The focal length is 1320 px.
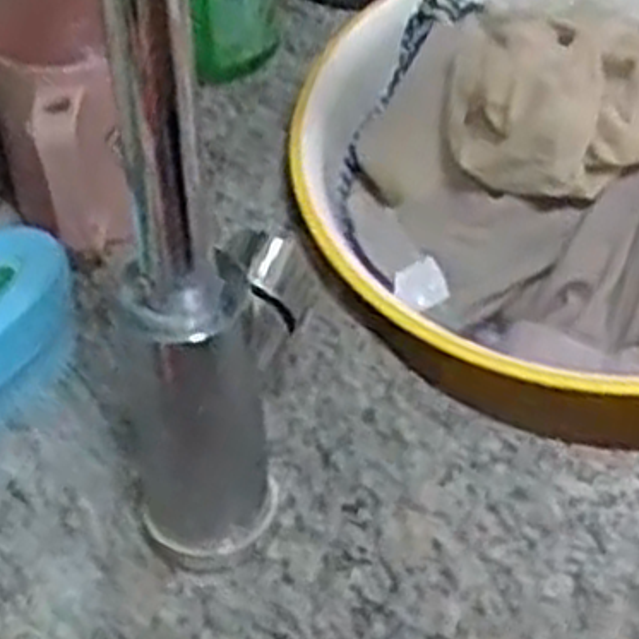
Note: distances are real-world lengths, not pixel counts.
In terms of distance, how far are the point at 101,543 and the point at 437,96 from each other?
10.40 inches

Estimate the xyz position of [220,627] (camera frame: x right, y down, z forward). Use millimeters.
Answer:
(-35, 109, 462)

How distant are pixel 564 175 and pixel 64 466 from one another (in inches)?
9.08

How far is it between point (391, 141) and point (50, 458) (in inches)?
9.21

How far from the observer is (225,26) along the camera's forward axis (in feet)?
2.23

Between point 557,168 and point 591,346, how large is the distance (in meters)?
0.07

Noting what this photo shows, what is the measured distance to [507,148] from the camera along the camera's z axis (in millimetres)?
546

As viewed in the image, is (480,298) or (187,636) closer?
(187,636)

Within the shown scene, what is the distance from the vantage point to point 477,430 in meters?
0.53

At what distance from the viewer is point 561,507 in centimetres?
49.5

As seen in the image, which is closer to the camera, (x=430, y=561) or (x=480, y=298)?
(x=430, y=561)

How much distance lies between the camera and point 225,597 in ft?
1.55

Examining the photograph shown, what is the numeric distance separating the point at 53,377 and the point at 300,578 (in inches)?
5.61

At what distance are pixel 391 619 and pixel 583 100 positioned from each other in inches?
8.98

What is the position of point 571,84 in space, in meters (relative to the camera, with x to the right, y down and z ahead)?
(0.104, -0.096, 0.552)

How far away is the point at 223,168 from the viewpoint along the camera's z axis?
0.65 meters

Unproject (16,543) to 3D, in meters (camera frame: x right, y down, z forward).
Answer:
(-0.114, 0.084, 0.492)

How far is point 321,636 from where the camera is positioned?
18.05 inches

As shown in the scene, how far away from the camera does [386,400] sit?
0.54m

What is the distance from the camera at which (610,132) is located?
0.53 metres
